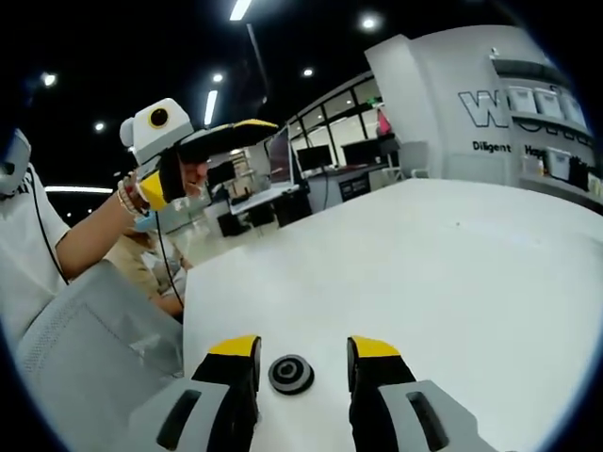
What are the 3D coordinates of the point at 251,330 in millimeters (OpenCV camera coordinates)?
(-74, 125, 252)

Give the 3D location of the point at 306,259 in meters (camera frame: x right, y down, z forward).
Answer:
(0.006, 0.040, 0.414)

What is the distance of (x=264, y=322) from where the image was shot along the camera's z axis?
0.860ft

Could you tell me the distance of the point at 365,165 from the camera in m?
2.316

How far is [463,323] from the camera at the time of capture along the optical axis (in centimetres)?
15.6

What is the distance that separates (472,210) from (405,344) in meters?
0.471

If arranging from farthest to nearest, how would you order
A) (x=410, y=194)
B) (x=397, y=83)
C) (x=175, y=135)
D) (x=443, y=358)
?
1. (x=397, y=83)
2. (x=410, y=194)
3. (x=175, y=135)
4. (x=443, y=358)

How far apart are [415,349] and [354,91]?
164.79 inches

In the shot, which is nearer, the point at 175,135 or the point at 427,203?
the point at 175,135

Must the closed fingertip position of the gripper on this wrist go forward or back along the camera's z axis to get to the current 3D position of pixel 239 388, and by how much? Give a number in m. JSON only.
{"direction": "back", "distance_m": 0.069}

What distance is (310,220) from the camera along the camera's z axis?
667 mm

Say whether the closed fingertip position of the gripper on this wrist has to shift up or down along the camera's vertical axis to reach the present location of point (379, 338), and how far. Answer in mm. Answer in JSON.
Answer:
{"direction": "down", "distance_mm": 45}

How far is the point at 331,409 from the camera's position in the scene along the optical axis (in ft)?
0.415

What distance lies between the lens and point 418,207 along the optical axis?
52.4cm

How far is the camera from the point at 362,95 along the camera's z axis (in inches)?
114.61

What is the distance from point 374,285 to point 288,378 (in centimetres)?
18.1

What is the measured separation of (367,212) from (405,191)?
28.6 cm

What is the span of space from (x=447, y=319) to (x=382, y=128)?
2508 millimetres

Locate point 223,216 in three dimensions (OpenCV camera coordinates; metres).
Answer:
(-1.542, -0.463, 3.607)

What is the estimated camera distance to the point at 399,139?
2051mm

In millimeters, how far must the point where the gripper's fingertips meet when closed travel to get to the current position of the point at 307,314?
138

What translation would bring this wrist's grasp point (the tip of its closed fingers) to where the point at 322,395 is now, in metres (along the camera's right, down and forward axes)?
(0.013, 0.081, 0.017)

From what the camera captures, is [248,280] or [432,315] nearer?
[432,315]

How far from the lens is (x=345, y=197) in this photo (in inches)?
86.75

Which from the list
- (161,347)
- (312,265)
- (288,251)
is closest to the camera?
(161,347)

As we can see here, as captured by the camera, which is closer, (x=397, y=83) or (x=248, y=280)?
(x=248, y=280)

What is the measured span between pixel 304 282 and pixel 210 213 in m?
3.729
